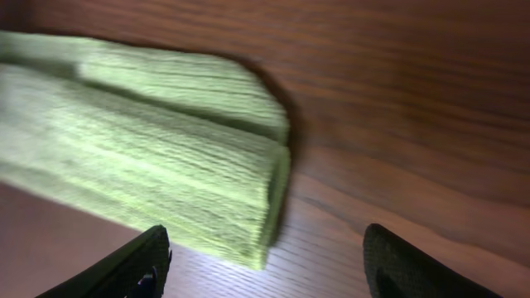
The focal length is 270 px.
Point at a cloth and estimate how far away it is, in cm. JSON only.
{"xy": [144, 129], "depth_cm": 16.9}
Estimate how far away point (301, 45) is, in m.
0.15
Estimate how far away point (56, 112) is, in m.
0.19
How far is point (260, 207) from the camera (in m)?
0.15
